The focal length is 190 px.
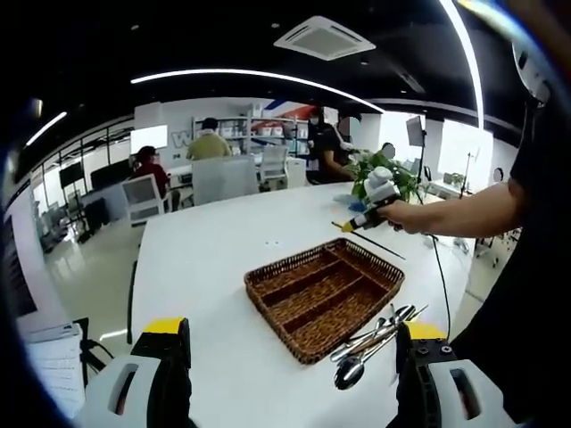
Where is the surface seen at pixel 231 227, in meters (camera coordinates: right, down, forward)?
(-0.268, -0.012, 0.753)

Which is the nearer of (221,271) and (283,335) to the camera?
(283,335)

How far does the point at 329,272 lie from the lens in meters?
0.511

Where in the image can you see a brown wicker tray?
(252, 283)

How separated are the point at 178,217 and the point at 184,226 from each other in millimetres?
147

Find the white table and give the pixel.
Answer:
[196,267]

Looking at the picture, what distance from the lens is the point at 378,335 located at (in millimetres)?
334

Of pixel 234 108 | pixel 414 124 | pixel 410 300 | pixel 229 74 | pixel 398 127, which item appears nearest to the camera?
pixel 410 300

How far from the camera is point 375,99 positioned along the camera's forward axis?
427.1 cm

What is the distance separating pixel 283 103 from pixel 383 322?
556.3cm

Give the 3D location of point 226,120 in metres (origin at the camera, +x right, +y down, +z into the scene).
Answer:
(-1.712, -2.692, 3.824)

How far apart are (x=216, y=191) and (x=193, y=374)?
1.187 m

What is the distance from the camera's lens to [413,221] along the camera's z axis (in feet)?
1.151

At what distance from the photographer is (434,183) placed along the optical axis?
287.9 cm

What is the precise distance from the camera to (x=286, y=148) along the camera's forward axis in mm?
2906

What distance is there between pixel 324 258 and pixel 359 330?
10.40 inches

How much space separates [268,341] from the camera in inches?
12.98

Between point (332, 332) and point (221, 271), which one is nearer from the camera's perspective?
point (332, 332)

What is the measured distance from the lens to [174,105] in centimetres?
311.3
